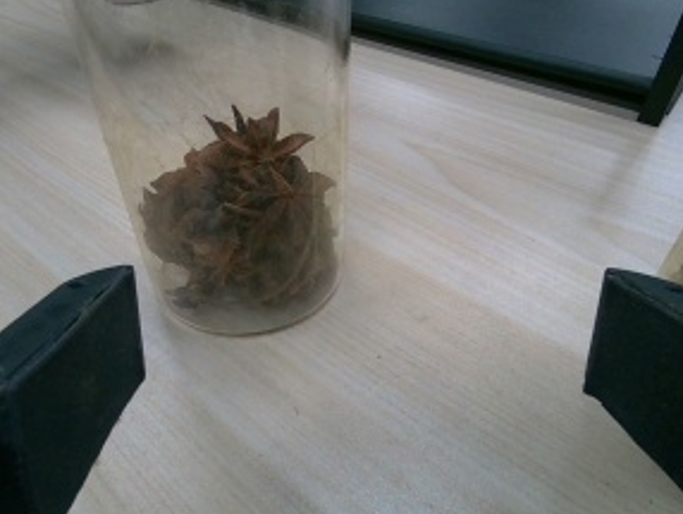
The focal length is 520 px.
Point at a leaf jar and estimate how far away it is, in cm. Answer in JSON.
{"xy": [216, 44], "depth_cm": 10.5}
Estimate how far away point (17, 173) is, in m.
0.23
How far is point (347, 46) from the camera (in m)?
0.13
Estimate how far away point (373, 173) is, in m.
0.22
